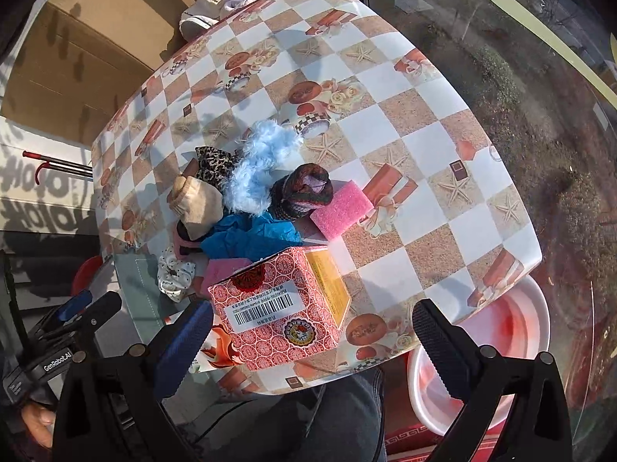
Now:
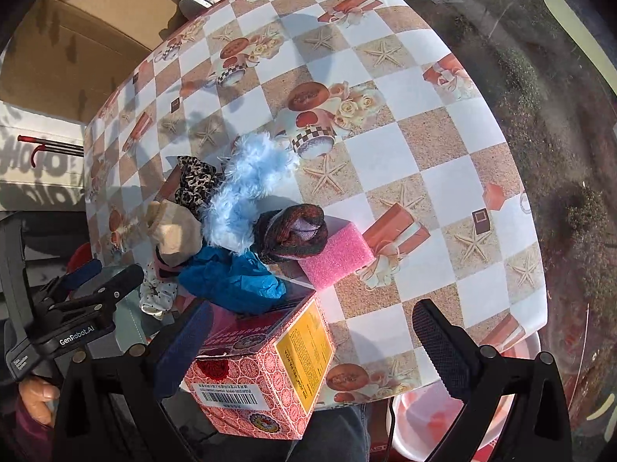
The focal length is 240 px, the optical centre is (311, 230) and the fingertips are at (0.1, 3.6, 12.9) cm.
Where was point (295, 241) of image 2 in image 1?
[309, 189]
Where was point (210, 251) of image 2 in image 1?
[230, 220]
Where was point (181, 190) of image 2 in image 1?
[203, 170]
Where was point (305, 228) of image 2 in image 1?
[314, 184]
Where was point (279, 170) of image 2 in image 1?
[288, 145]
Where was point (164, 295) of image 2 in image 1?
[183, 273]
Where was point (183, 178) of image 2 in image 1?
[204, 161]
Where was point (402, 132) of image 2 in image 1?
[382, 110]
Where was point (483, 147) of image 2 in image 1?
[449, 114]
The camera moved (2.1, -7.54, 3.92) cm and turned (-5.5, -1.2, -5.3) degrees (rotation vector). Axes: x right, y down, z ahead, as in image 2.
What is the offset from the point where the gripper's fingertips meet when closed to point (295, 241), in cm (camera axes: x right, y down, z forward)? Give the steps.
Same point in image 1: (309, 189)
Lens distortion: small
With the camera's turn undone = (309, 189) rotated by (5.5, 1.2, 5.3) degrees = (319, 165)
Disparity in y = 165 - 241 = -76 px
Pixels from centre = 165 - 230 = -65 px
Depth = (focal length * move down - pixels from centre * move ahead) / disparity = (240 * (-7.54) - (-65) * 3.92) / (-76) = (-1809.6 - (-254.8)) / (-76) = -1554.8 / (-76) = 20.5 cm
Right of the camera = (x - centre x) * depth / focal length = (295 - 311) * 20.5 / 240 = -1.4 cm
Down from the camera = (y - centre y) * depth / focal length = (241 - 230) * 20.5 / 240 = 0.9 cm
From the fingertips = (right, down, depth) - fingertips = (-1.4, 0.9, 20.5) - (0.1, 3.6, 12.9) = (-1.5, -2.7, 7.6) cm
Would the fingertips close on that exact spot? no
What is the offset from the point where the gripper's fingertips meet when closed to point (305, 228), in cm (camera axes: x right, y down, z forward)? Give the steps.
Same point in image 1: (314, 184)
Lens distortion: small
With the camera's turn undone = (314, 184) rotated by (5.5, 1.2, 5.3) degrees = (325, 160)
Disparity in y = 160 - 228 = -68 px
Pixels from centre = 160 - 230 = -70 px
Depth = (focal length * move down - pixels from centre * move ahead) / disparity = (240 * (-7.54) - (-70) * 3.92) / (-68) = (-1809.6 - (-274.4)) / (-68) = -1535.2 / (-68) = 22.6 cm
Right of the camera = (x - centre x) * depth / focal length = (305 - 311) * 22.6 / 240 = -0.6 cm
Down from the camera = (y - centre y) * depth / focal length = (228 - 230) * 22.6 / 240 = -0.2 cm
From the fingertips = (right, down, depth) - fingertips = (-0.6, -0.2, 22.6) - (0.1, 3.6, 12.9) = (-0.7, -3.8, 9.7) cm
Would the fingertips close on that exact spot? no
